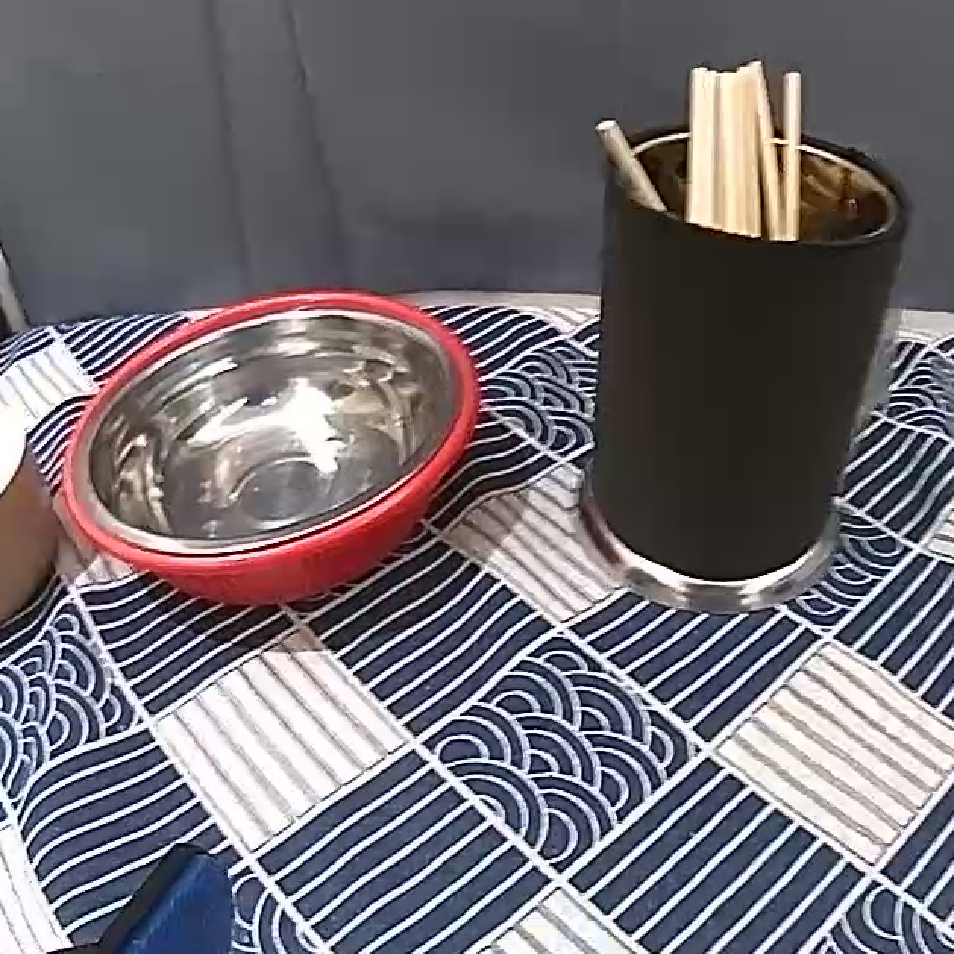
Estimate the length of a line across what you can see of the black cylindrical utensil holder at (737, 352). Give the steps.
Actual size ≈ 10.0 cm
Edges: (599, 362), (867, 383)
Apparent size = √((867 - 599)² + (383 - 362)²) = 269 px
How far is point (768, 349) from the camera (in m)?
0.30
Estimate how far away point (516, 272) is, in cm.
51.5
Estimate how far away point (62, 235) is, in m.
0.48
